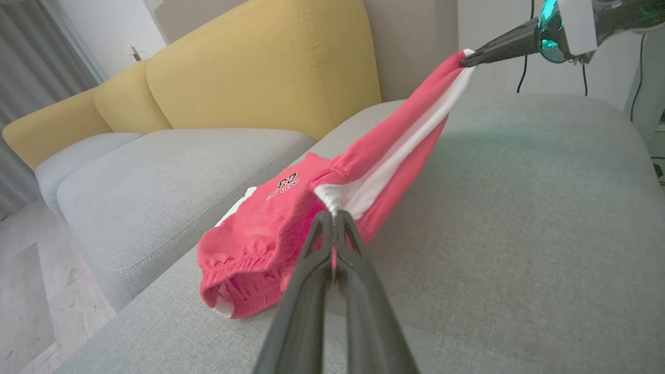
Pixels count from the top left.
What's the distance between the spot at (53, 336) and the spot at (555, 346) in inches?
51.2
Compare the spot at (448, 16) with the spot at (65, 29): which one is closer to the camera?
spot at (448, 16)
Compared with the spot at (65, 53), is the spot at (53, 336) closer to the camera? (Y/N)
Y
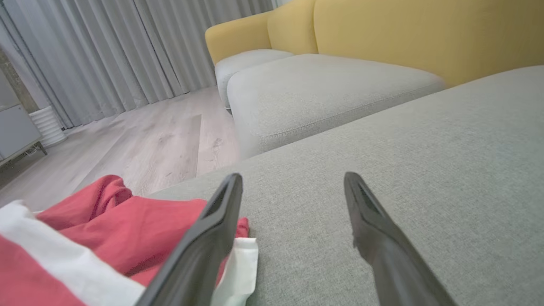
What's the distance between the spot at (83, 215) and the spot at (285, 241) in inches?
6.1
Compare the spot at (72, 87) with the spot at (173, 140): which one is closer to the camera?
spot at (173, 140)
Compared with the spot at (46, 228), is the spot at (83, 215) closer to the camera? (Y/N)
N
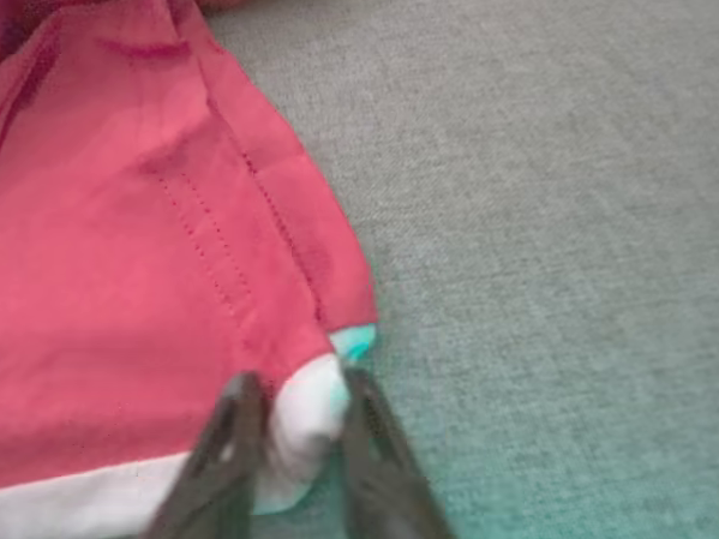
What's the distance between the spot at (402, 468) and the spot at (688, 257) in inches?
3.0
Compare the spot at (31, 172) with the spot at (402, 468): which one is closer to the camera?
spot at (402, 468)
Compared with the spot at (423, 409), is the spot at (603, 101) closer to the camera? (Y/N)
N
